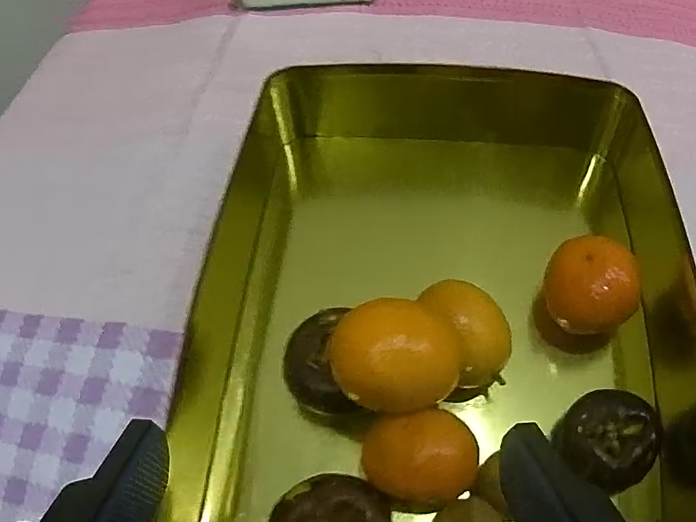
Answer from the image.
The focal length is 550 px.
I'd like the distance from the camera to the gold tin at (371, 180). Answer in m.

0.255 metres

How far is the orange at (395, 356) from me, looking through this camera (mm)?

156 millimetres

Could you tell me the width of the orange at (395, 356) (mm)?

40 millimetres

